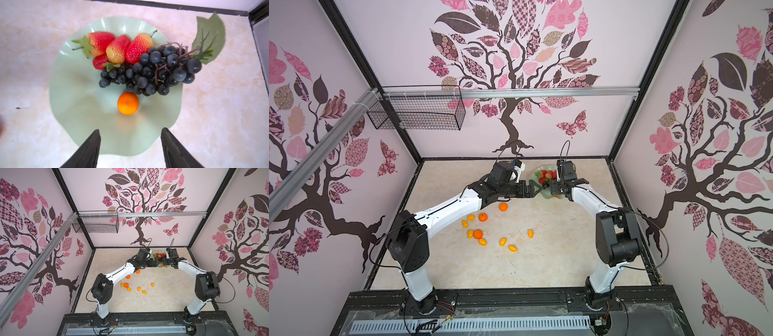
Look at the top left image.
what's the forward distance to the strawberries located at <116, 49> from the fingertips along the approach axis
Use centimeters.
About 11.1 cm
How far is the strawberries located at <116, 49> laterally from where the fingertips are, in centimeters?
Left by 2.3 cm
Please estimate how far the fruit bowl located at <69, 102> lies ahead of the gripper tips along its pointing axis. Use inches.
About 2.8 in
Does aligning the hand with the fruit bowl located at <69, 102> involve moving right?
No
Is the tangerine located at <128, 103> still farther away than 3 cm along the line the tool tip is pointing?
Yes
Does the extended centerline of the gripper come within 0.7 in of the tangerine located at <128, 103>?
No
